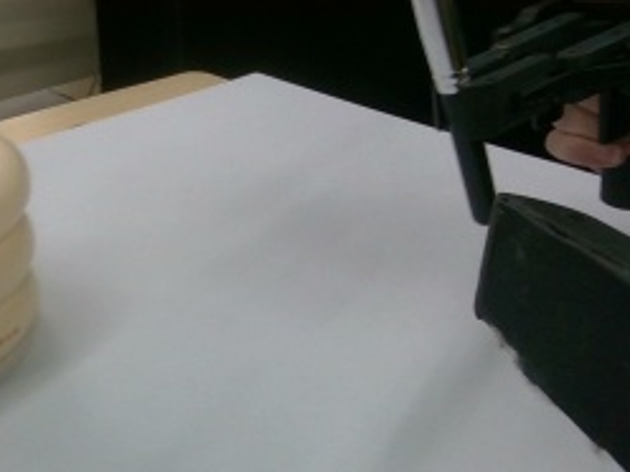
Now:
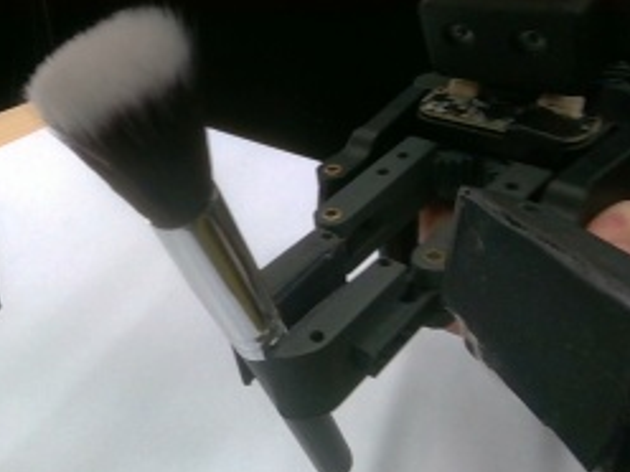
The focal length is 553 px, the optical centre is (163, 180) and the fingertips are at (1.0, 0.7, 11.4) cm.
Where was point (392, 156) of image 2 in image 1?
[550, 21]
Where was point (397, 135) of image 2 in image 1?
[555, 11]
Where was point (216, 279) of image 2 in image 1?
[438, 26]
